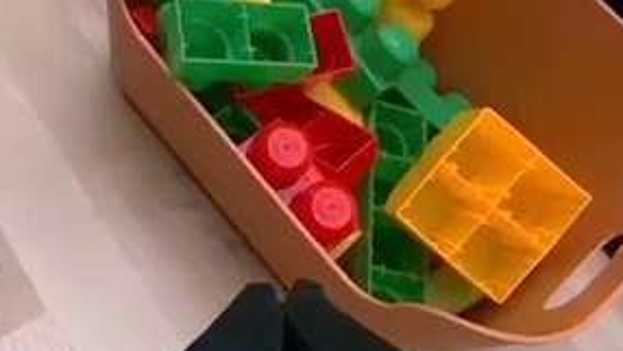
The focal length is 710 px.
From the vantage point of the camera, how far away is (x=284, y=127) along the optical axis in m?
0.32

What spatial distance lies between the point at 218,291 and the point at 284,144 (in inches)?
3.46

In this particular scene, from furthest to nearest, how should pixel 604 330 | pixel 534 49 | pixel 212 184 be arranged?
pixel 604 330, pixel 534 49, pixel 212 184

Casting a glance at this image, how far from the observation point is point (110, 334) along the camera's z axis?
322mm

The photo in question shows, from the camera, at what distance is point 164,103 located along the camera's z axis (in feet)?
1.09

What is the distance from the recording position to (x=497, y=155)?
343 mm

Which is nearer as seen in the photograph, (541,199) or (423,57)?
(541,199)

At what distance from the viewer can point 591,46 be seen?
364 millimetres

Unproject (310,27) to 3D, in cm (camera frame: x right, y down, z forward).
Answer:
(-0.2, -7.4, 35.6)

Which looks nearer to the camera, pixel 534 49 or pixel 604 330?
pixel 534 49

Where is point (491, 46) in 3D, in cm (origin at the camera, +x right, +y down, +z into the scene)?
(9.5, -7.0, 40.0)

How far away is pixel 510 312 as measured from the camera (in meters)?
0.35

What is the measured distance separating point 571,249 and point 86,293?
0.780 ft

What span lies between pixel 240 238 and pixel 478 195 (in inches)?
4.72

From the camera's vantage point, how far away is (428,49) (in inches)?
16.66

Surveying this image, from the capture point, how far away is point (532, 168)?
1.122 ft

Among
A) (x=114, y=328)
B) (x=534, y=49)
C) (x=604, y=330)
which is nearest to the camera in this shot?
(x=114, y=328)

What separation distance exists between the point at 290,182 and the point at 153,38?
4.29 inches

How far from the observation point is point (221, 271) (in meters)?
0.36

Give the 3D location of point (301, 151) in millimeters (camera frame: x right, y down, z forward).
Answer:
(-6, -11, 315)

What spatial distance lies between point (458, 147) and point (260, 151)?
9.5 cm

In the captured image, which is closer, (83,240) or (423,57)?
(83,240)

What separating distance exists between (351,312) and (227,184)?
0.272ft
